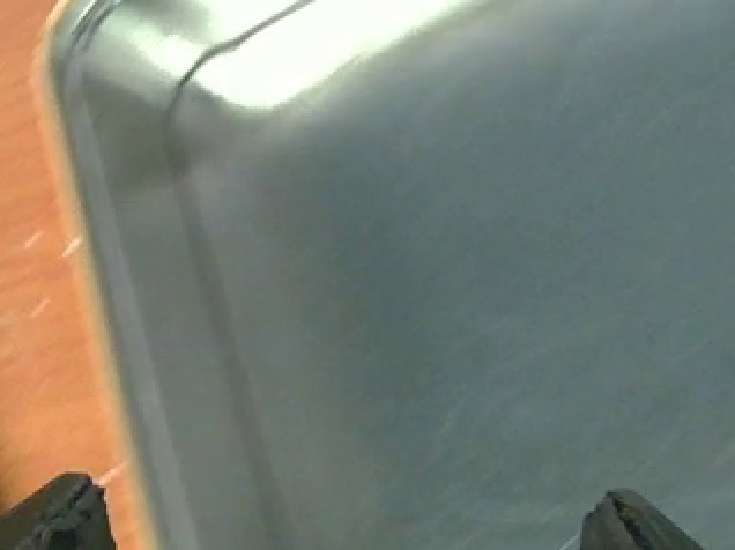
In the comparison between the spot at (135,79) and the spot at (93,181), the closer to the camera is the spot at (93,181).
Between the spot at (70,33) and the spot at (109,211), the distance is 4.1 centimeters.
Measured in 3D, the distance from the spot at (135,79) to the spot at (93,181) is 4.2 centimeters.
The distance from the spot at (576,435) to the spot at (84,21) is 14.0 centimeters.
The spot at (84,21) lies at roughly 19.7 centimeters from the camera.
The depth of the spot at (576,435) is 19.4 centimeters.
